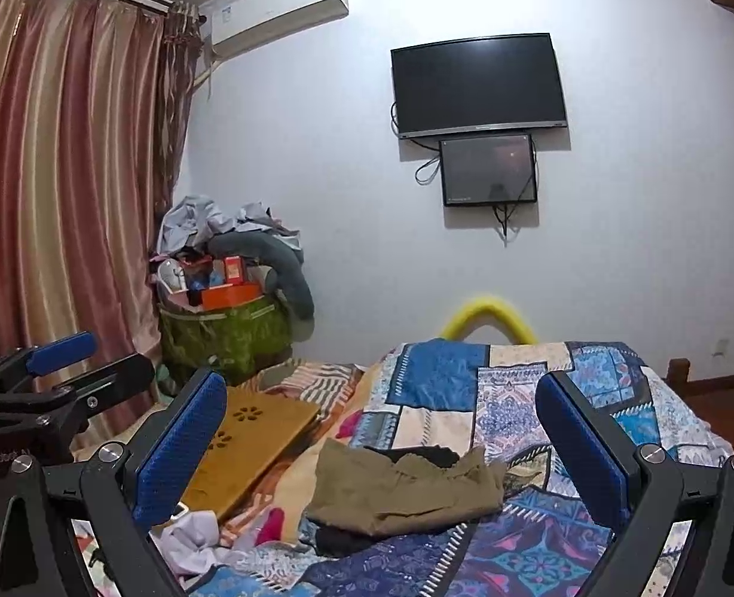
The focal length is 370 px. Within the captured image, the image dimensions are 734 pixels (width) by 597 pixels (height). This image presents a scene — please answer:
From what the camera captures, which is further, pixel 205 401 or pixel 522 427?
pixel 522 427

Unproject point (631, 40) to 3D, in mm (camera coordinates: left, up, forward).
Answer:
(-1199, 1144, 1037)

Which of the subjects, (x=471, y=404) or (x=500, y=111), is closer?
(x=471, y=404)

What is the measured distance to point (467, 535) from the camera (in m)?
0.387

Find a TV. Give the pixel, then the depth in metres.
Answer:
(477, 85), 1.310 metres

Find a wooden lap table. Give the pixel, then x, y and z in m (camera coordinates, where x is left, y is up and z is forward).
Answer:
[251, 443], at (0.262, -0.332, 0.770)

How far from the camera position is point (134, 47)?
4.738ft

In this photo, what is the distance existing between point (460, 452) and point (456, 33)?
165.9cm

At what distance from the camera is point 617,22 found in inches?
40.71

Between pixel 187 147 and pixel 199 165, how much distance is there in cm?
18.9

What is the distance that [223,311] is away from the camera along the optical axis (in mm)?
1545

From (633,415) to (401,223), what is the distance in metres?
1.283

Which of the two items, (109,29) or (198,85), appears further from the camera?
(198,85)

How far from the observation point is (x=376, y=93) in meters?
1.541

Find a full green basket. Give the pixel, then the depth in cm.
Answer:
(223, 329), 156.5 cm

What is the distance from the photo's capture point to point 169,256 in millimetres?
1789

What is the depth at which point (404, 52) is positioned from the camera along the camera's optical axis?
1377mm

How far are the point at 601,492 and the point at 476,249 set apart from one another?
1.559 m

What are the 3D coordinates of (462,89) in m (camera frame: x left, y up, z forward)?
(-0.400, 0.871, 1.337)

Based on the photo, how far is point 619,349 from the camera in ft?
2.438
